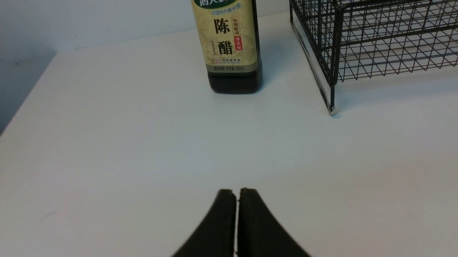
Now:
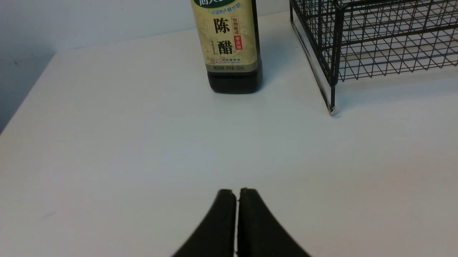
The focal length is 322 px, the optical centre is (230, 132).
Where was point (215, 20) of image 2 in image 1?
[215, 20]
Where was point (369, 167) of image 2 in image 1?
[368, 166]
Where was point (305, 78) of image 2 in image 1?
[305, 78]
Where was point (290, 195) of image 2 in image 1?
[290, 194]
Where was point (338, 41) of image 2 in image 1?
[338, 42]
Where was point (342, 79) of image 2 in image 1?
[342, 79]
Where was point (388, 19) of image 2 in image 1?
[387, 20]
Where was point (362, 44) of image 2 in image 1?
[361, 44]
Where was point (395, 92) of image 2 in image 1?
[394, 92]
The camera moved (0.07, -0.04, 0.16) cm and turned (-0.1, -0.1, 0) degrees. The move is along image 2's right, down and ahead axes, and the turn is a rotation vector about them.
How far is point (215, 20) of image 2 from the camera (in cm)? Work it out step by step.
Match in image 1: (215, 20)
Lens distortion: small
With the camera's turn undone = (215, 20) rotated by (0.1, 0.1, 0) degrees = (216, 19)
Parallax in x = 216 - 215 = 1 px, too small to triangulate
Estimated depth ≈ 31.2 cm
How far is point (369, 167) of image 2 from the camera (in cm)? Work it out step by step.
Match in image 1: (368, 166)
Lens distortion: small
With the camera's turn undone = (368, 166) rotated by (0.1, 0.1, 0) degrees = (369, 165)
Parallax in y = 165 - 167 = -2 px, too small to triangulate
Estimated depth ≈ 27.7 cm
